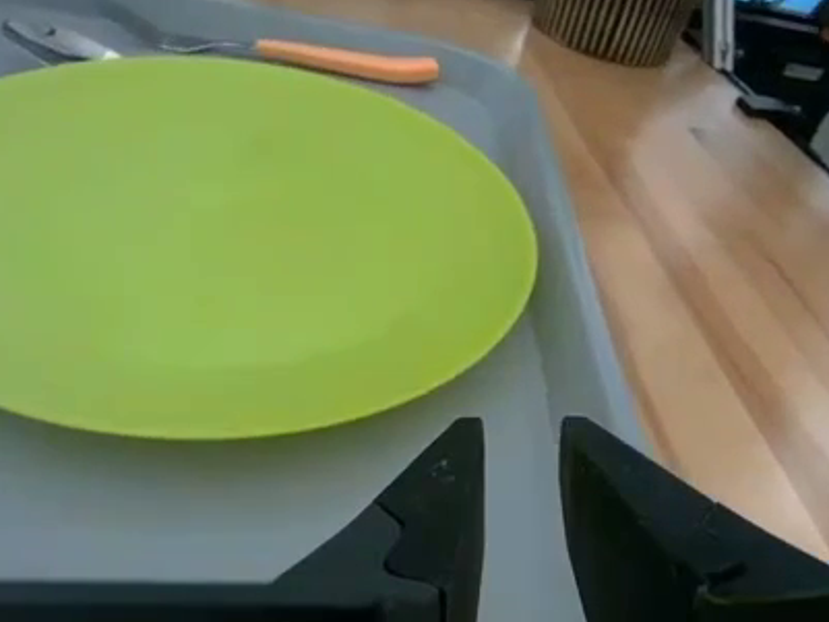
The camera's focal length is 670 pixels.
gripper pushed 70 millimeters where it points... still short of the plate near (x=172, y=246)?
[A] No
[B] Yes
B

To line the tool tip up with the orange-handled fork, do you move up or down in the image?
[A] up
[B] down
A

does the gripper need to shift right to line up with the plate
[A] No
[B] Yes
A

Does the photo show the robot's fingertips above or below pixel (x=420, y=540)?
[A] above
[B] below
A

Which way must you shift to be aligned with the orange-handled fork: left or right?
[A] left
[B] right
A

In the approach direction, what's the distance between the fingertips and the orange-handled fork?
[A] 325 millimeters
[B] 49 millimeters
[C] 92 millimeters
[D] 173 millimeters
A

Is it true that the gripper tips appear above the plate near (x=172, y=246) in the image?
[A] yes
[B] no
B

